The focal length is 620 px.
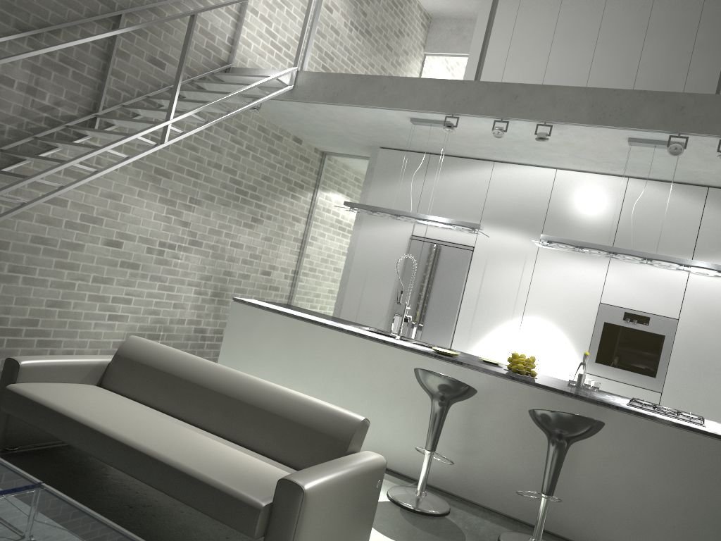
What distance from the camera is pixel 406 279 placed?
704cm

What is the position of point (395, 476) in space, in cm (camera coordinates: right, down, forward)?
(27, 158, 479)

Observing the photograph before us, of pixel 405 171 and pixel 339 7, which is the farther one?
pixel 339 7

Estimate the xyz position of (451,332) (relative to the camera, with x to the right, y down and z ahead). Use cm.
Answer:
(98, 66, 672)

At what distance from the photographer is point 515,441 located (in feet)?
14.7

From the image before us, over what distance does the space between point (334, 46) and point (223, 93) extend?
10.2 ft

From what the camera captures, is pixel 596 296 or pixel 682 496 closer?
pixel 682 496

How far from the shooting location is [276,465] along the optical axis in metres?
3.16

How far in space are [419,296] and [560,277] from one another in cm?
150

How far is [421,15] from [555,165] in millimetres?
5068

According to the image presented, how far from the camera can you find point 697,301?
5.73 m

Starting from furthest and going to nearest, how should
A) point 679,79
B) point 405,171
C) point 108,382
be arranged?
point 679,79, point 405,171, point 108,382

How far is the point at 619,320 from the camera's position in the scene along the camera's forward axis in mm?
6007

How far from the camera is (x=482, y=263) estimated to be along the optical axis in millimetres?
6701

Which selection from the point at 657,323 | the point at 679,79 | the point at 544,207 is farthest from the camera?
the point at 679,79

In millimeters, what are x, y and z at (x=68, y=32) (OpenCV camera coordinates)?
(-2366, -1926, 5062)

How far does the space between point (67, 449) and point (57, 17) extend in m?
3.36

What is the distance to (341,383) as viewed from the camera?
517 cm

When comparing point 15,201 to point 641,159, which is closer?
point 15,201

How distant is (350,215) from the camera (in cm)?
827

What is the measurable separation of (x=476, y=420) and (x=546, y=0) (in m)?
6.81

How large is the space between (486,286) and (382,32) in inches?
185

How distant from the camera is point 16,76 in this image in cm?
477
